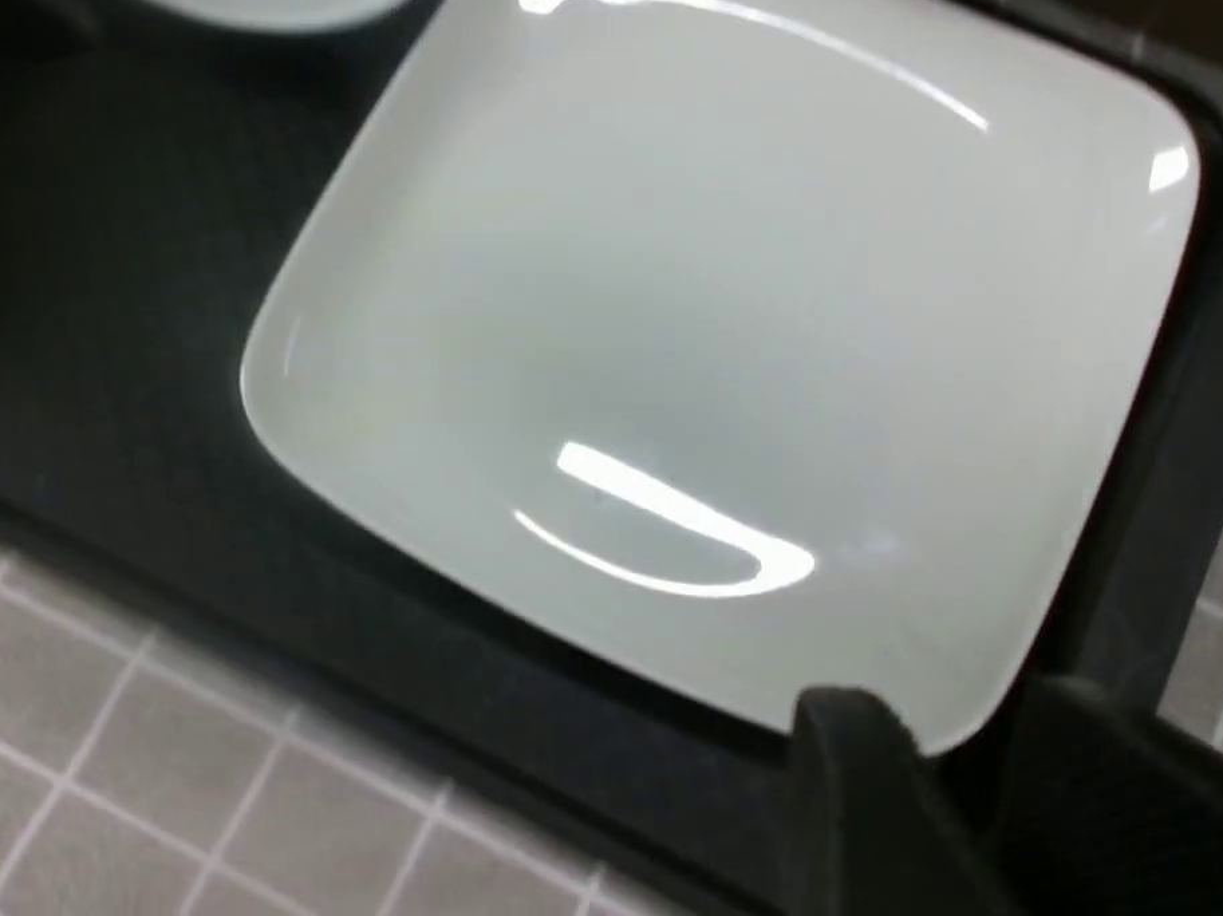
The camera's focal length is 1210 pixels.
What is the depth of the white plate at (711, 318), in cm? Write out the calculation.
Physical span ~ 24.0 cm
Edges: (349, 153), (1104, 467)
Span in pixels = sqrt((1104 - 349)**2 + (467 - 153)**2) = 818 px
Distance = focal length * physical span / span in pixels = 1210 * 24.0 / 818 = 35.5 cm
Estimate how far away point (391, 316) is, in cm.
37.0
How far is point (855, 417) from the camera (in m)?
0.363
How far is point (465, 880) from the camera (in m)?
0.332
